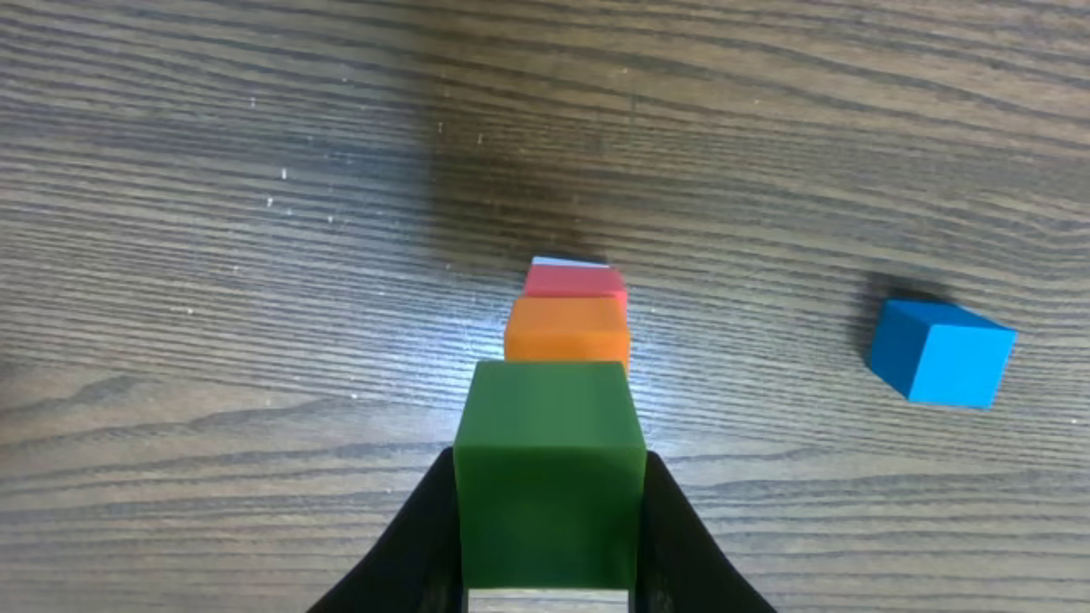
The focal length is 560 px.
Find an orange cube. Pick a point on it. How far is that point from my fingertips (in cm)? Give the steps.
Where the fingertips would meet: pixel (548, 478), depth ≈ 9.8 cm
Orange cube: pixel (567, 329), depth ≈ 12.3 cm
Forward = object depth − fingertip depth = 12.3 − 9.8 = 2.5 cm
Right of the fingertips ≈ 0.4 cm
Down from the fingertips ≈ -2.5 cm
Total distance = √(forward² + right² + down²) = √(2.5² + 0.4² + (-2.5)²) = 3.6 cm
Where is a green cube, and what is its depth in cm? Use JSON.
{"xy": [549, 460], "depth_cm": 8.3}
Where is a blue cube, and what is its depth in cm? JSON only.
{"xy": [940, 351], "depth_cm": 16.7}
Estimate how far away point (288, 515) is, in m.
0.224
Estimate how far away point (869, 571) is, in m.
0.224
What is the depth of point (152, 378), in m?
0.207
